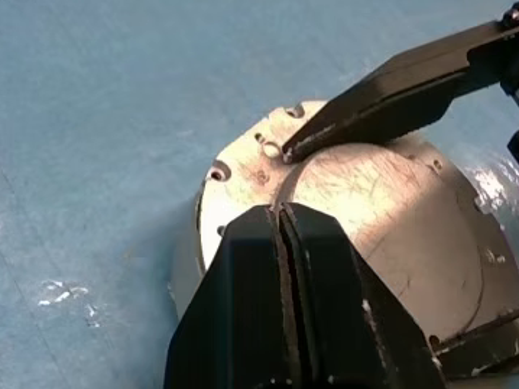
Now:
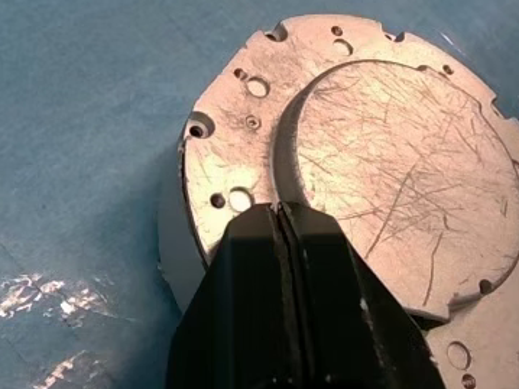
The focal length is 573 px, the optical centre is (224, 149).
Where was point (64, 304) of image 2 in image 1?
[88, 306]
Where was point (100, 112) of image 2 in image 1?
[142, 159]
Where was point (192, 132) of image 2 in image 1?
[213, 176]
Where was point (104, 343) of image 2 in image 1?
[115, 344]
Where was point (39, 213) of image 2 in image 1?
[80, 230]
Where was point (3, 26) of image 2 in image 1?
[77, 82]
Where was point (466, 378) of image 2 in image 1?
out of view
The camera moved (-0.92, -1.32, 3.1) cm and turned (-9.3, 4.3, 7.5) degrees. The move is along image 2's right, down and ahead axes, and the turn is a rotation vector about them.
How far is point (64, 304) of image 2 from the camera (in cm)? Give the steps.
Same point in image 1: (88, 306)
Lens distortion: small
With the camera's turn undone = (88, 306) rotated by (9.3, -4.3, -7.5) degrees = (63, 230)
Disparity in y = 230 - 304 = -74 px
Pixels from centre = 230 - 149 = 81 px
Depth = (focal length · move down - pixels from centre · move ahead) / disparity = (573 · (-1.32) - 81 · 3.1) / (-74) = (-756.36 - 251.1) / (-74) = -1007.46 / (-74) = 13.6 cm
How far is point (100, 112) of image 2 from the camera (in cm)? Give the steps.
Same point in image 1: (142, 159)
Lens distortion: small
With the camera's turn undone = (142, 159) rotated by (9.3, -4.3, -7.5) degrees = (93, 79)
Disparity in y = 79 - 112 = -33 px
Pixels from centre = 79 - 149 = -70 px
Depth = (focal length · move down - pixels from centre · move ahead) / disparity = (573 · (-1.32) - (-70) · 3.1) / (-33) = (-756.36 - (-217)) / (-33) = -539.36 / (-33) = 16.3 cm
